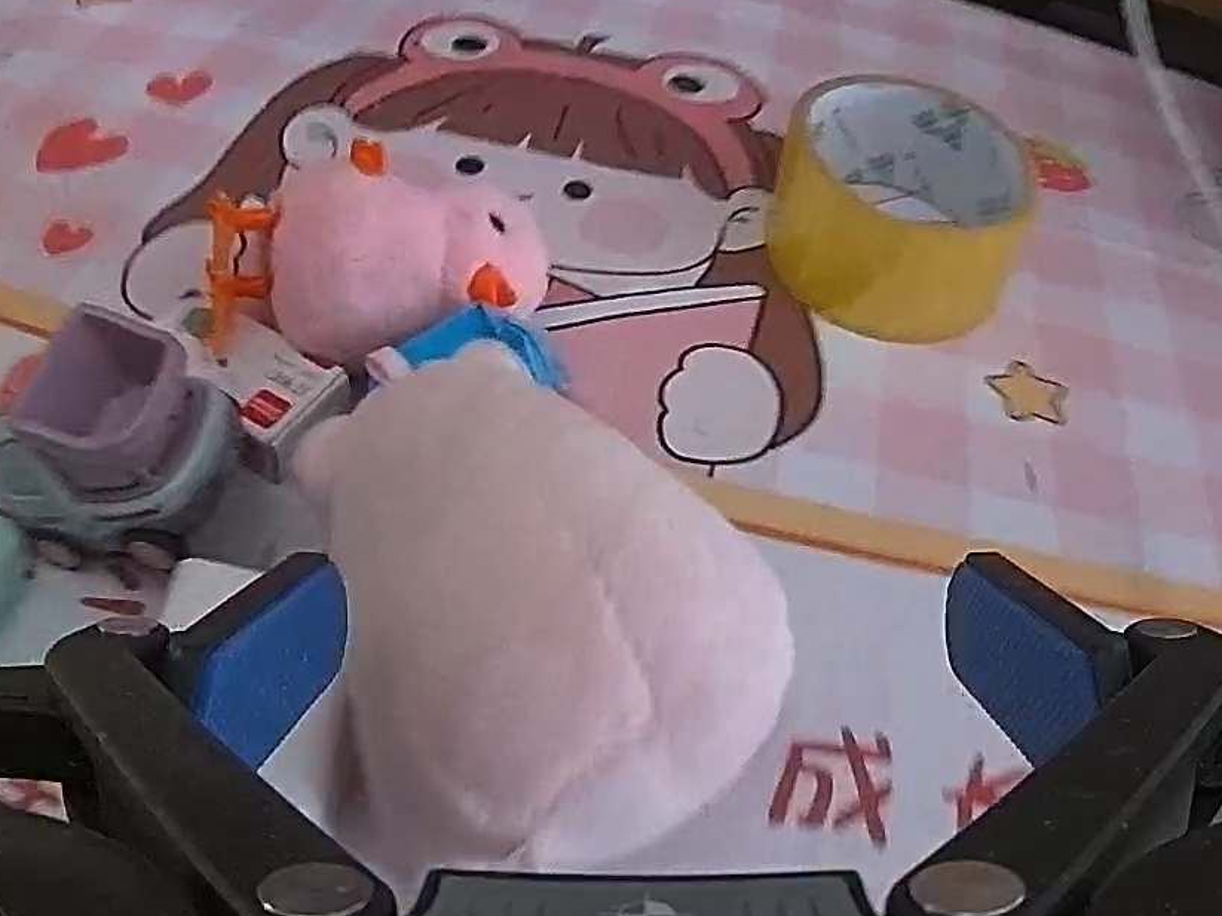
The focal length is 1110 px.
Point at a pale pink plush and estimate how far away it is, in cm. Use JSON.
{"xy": [377, 260], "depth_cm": 25.4}
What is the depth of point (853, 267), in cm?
31.3
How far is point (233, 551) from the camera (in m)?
0.234
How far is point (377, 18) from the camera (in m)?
0.423
